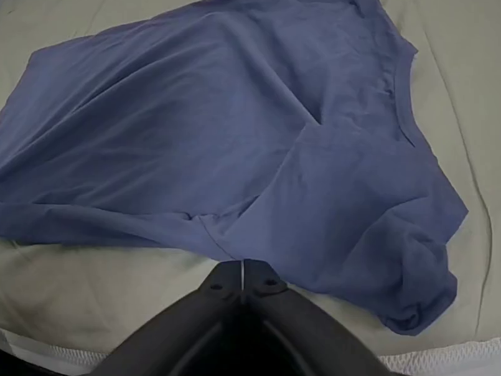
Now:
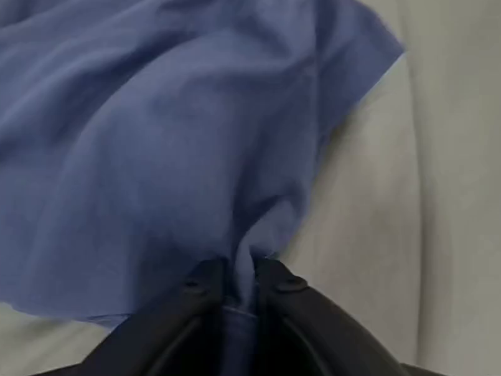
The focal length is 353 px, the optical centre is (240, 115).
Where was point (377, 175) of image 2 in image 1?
[431, 95]
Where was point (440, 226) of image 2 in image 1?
[459, 107]
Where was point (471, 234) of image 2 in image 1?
[472, 109]
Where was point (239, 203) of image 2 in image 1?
[386, 105]
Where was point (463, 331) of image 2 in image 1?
[479, 138]
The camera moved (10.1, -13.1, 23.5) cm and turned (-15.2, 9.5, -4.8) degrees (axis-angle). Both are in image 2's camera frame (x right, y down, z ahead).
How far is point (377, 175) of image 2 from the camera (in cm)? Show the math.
Match in image 1: (431, 95)
Lens distortion: too large to triangulate
Estimated depth ≈ 14.0 cm
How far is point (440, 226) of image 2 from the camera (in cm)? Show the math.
Match in image 1: (459, 107)
Lens distortion: too large to triangulate
Estimated depth ≈ 12.8 cm
